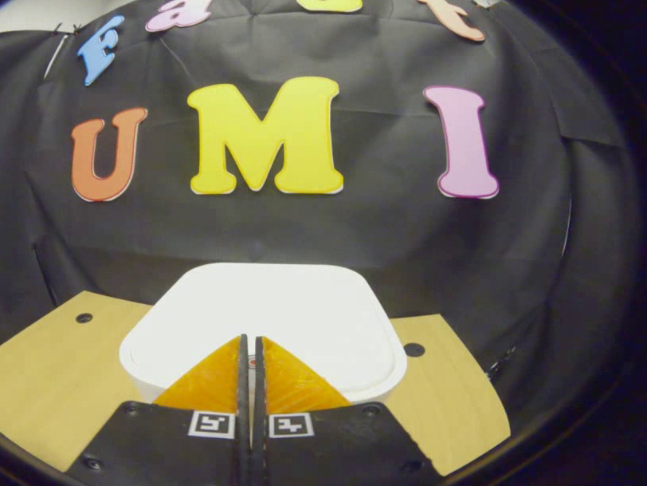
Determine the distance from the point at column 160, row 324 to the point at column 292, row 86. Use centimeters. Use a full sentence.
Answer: In the real scene, the point at column 160, row 324 and the point at column 292, row 86 are separated by 57.5 centimeters, point to point.
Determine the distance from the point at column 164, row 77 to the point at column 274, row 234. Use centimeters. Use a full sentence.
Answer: In the real scene, the point at column 164, row 77 and the point at column 274, row 234 are separated by 56.6 centimeters, point to point.
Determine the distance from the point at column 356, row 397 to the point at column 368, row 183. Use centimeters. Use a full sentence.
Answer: In the real scene, the point at column 356, row 397 and the point at column 368, row 183 are separated by 48.7 centimeters, point to point.
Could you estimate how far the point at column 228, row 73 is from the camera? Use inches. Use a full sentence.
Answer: The distance between the lens and the point at column 228, row 73 is 17.7 inches.
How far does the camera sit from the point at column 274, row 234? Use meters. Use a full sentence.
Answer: Looking through the camera, the point at column 274, row 234 is about 0.562 meters away.
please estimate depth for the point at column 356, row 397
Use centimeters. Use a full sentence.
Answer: The point at column 356, row 397 lies at roughly 12.2 centimeters from the camera.
